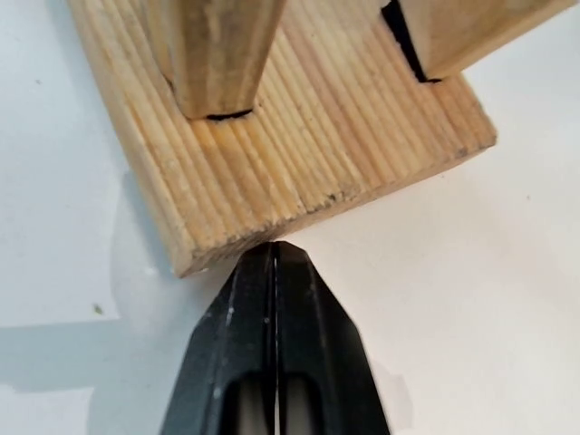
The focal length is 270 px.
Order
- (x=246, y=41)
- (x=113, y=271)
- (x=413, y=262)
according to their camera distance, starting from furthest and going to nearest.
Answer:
(x=413, y=262)
(x=113, y=271)
(x=246, y=41)

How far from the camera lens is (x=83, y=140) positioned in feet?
0.31

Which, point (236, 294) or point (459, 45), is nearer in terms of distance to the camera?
point (236, 294)

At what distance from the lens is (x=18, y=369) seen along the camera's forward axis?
0.07 meters

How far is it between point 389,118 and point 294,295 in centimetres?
7.4

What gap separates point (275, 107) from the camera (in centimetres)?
8.8

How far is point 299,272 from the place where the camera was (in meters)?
0.07

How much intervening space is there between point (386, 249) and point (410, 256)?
12 mm

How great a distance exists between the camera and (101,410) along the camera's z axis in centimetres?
7.8

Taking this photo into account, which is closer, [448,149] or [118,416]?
[118,416]

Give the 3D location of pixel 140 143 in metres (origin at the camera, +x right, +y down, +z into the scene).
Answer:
(-0.039, -0.024, 0.074)

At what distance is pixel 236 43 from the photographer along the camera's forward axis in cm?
6.1

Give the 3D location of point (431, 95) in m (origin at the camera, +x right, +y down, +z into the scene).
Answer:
(0.057, -0.053, 0.106)

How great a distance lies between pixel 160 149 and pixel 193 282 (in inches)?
1.68

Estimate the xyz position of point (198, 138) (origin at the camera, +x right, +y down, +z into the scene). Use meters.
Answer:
(-0.024, -0.027, 0.078)

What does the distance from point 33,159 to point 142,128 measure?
0.150ft

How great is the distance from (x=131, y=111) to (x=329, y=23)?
78mm

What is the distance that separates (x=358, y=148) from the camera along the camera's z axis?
0.09m

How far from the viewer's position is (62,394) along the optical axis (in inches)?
2.99

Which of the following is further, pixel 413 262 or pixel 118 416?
pixel 413 262

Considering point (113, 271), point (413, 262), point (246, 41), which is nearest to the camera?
point (246, 41)

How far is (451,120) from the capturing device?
10.6 centimetres

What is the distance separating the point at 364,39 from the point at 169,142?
83mm
